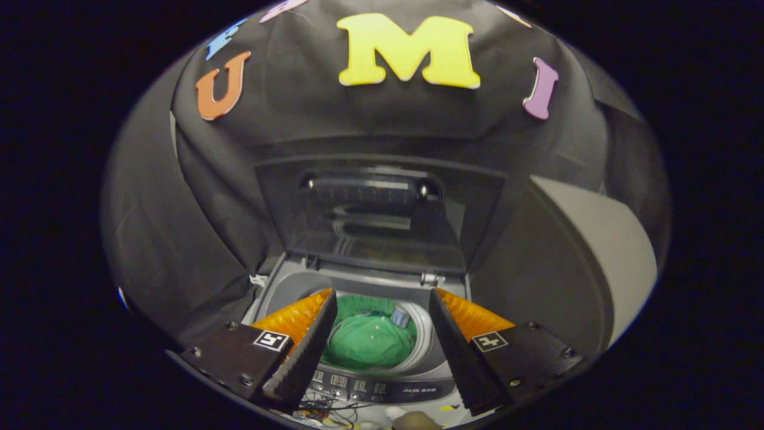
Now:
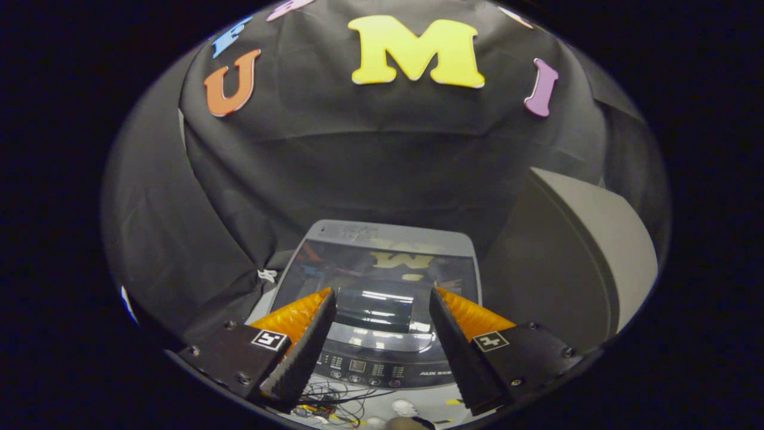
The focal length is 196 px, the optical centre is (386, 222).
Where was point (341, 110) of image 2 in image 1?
[329, 113]
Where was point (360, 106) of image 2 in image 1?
[349, 109]
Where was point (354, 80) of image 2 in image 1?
[342, 81]
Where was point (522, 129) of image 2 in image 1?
[520, 133]
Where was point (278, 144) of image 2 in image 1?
[266, 148]
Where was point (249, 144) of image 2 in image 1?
[238, 148]
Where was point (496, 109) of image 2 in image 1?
[492, 111]
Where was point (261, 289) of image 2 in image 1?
[253, 294]
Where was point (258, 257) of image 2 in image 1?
[249, 262]
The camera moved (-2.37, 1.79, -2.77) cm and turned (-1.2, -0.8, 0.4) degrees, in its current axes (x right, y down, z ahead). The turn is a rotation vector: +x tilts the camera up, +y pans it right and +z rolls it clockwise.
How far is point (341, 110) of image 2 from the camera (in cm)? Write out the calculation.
Match in image 1: (329, 113)
Lens distortion: too large to triangulate
Estimated depth ≈ 46.5 cm
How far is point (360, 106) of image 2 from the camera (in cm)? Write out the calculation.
Match in image 1: (349, 109)
Lens distortion: too large to triangulate
Estimated depth ≈ 45.5 cm
